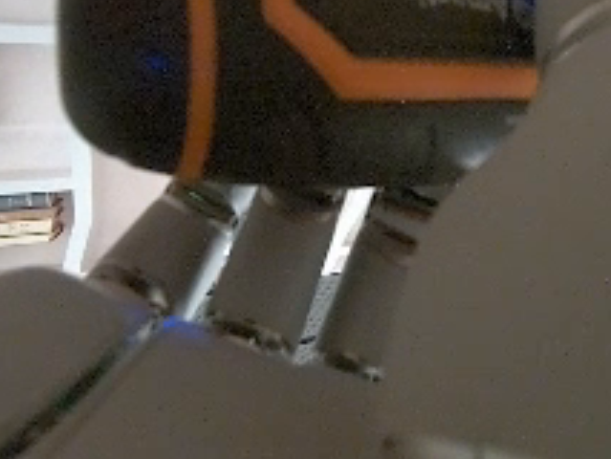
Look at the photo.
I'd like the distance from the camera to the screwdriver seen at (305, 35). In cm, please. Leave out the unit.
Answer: 9.6
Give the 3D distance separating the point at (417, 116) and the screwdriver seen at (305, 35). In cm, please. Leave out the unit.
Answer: 2.3
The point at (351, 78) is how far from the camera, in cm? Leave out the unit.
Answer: 9.9
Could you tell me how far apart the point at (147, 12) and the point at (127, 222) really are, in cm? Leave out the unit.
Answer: 64.9
